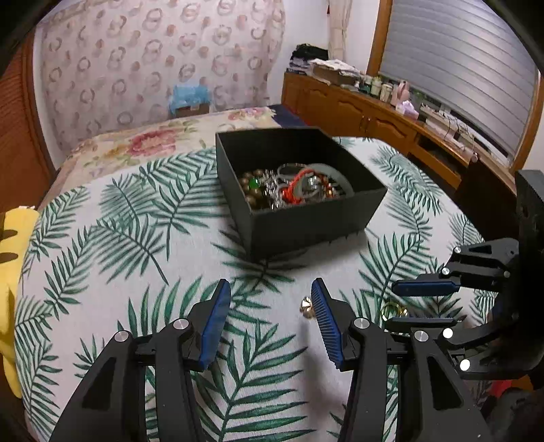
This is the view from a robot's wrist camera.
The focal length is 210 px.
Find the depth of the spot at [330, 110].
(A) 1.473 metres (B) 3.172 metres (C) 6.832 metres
(A) 1.473 metres
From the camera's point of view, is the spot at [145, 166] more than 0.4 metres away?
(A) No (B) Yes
(A) No
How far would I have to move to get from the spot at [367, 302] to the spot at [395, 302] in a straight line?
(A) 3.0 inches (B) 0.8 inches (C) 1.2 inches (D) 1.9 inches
(C) 1.2 inches
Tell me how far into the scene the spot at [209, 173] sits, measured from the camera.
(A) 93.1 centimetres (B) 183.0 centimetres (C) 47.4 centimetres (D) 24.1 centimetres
(D) 24.1 centimetres
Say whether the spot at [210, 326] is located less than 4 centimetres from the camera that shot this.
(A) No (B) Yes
(A) No
